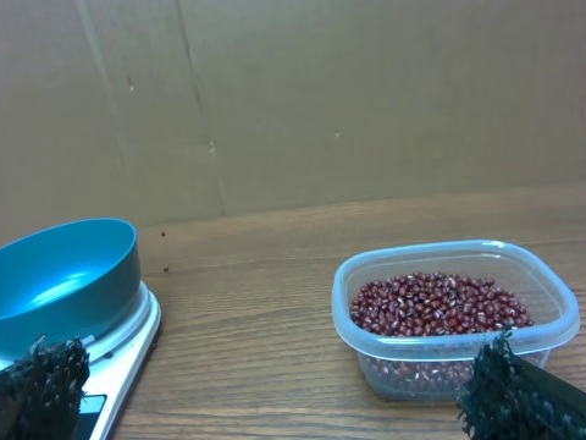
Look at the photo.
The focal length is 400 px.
Between the spot at [507, 94] and the spot at [21, 342], the object deeper in the scene is the spot at [507, 94].
Between the spot at [59, 116] and the spot at [300, 249], the distance is 428 millimeters.
Relative to the camera, the spot at [187, 235] sits at a depth of 603 millimeters.
The spot at [546, 259] has a depth from the camera of 425 millimeters.
The spot at [507, 94] lies at a distance from the spot at [532, 105] of about 41 millimeters.
Looking through the camera, the spot at [59, 116] is about 597 millimeters away.
